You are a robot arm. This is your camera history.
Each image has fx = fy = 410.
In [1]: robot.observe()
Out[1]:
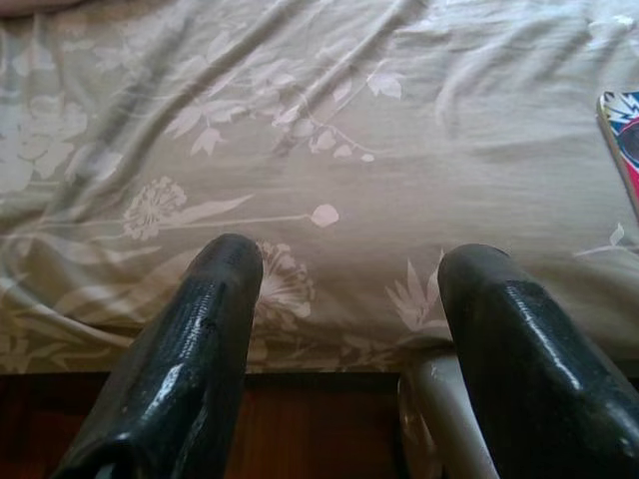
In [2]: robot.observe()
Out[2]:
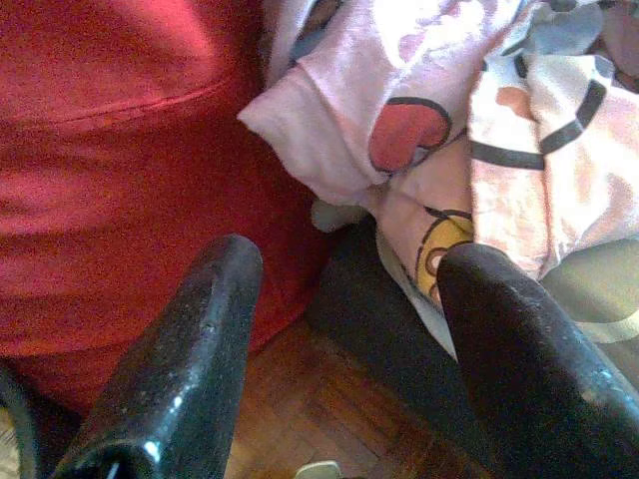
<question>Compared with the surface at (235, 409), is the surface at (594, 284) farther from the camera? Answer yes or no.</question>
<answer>Yes.</answer>
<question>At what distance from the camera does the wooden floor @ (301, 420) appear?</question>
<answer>0.566 m.</answer>
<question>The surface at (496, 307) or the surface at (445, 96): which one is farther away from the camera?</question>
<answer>The surface at (445, 96).</answer>
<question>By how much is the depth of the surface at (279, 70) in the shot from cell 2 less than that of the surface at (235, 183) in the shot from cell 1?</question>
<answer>0.098 m.</answer>
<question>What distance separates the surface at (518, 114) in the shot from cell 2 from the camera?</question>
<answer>0.248 m.</answer>
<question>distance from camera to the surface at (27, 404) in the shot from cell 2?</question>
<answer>0.314 m.</answer>
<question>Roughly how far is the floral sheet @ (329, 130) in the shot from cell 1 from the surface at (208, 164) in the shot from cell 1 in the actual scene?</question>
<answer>0.113 m.</answer>
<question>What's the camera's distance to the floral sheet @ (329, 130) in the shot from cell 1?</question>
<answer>0.365 m.</answer>
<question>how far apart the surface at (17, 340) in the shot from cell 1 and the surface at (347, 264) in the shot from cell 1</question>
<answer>0.290 m.</answer>
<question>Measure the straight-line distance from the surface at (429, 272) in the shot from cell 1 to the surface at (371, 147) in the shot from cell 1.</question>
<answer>0.122 m.</answer>
